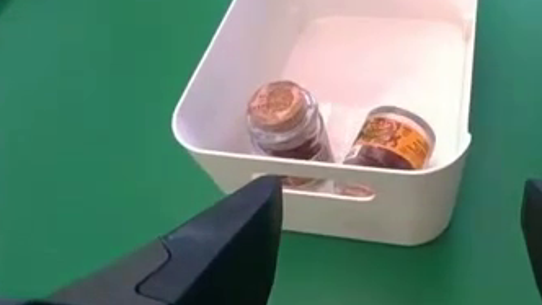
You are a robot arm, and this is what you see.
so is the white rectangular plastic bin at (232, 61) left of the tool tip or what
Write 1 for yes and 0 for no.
1
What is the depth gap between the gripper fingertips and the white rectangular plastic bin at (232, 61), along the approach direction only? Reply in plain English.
To be level with the white rectangular plastic bin at (232, 61), the gripper must still advance 0.189 metres.
